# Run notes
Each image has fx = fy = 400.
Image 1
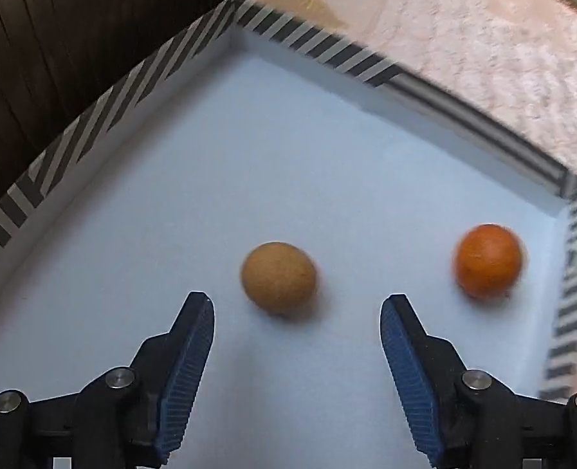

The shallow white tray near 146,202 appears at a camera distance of 17 centimeters.
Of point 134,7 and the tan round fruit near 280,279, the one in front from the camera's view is the tan round fruit near 280,279.
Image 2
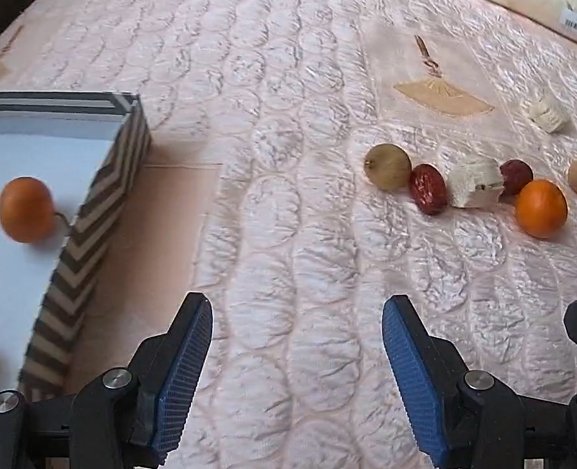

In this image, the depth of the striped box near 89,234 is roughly 16 centimeters.
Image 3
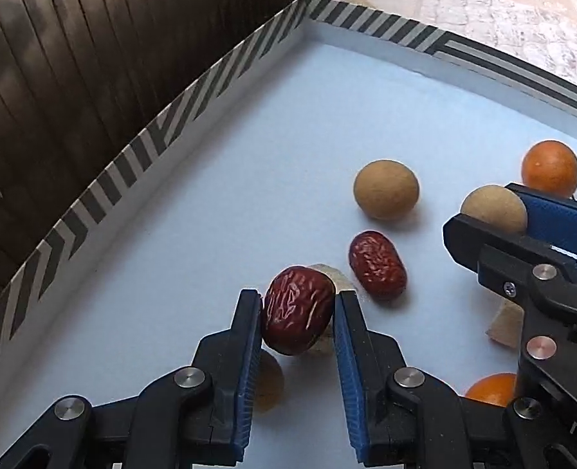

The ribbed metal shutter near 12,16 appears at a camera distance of 17 centimeters.
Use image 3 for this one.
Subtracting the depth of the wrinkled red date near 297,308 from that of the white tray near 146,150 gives 5 centimeters.
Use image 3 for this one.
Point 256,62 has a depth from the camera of 22 centimeters.
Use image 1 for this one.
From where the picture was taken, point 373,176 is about 19 centimeters away.
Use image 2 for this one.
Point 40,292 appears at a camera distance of 16 centimeters.
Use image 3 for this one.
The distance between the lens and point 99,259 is 16 centimeters.
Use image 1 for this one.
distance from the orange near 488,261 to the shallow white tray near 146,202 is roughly 15 centimeters
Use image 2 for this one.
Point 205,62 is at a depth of 26 centimeters.
